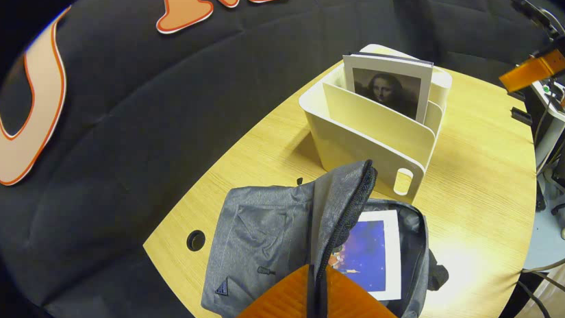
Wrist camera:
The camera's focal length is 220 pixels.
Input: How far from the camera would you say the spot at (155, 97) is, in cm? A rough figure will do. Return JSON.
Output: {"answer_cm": 34}
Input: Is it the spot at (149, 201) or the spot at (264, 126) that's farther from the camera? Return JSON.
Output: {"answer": "spot at (264, 126)"}
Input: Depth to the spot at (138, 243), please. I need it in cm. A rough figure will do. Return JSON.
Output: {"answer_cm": 43}
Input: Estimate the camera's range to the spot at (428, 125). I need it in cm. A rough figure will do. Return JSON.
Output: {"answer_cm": 36}
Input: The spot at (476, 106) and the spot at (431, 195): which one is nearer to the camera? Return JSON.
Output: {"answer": "spot at (431, 195)"}
